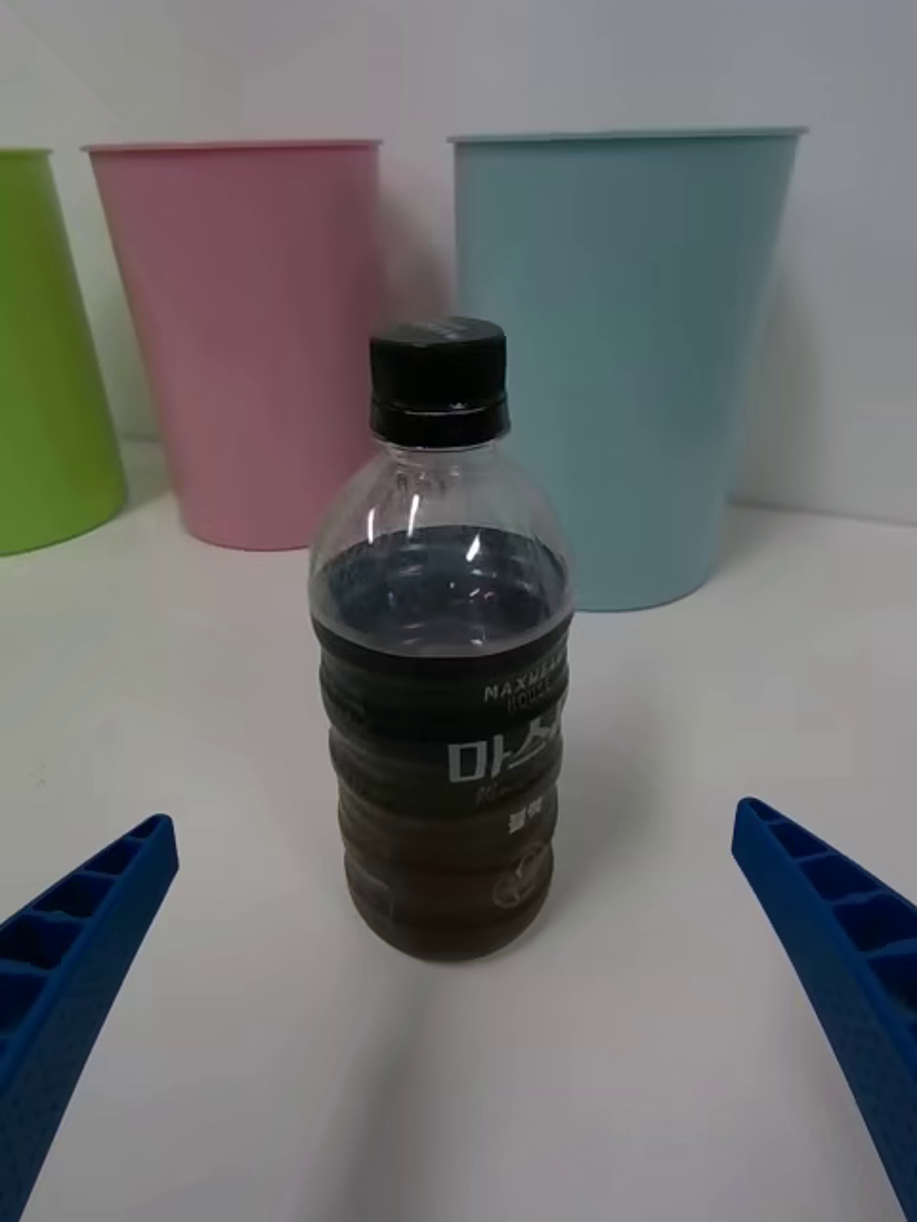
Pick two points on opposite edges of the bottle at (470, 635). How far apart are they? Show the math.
Actual size ≈ 6.0 cm
Opposite edges: (323, 656), (567, 623)
Apparent size = sqrt((567 - 323)^2 + (656 - 623)^2) = 246 px
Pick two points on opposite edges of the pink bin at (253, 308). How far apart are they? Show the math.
Actual size ≈ 21.8 cm
Opposite edges: (232, 143), (241, 546)
Apparent size = sqrt((241 - 232)^2 + (546 - 143)^2) = 403 px
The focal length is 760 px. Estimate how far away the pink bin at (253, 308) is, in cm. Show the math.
Distance = focal length * actual size / apparent size = 760 * 21.8 / 403 = 41.1 cm
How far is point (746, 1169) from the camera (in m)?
0.183
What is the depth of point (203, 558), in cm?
46.8
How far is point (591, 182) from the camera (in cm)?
29.5
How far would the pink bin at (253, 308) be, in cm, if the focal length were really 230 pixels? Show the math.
Distance = focal length * actual size / apparent size = 230 * 21.8 / 403 = 12.4 cm
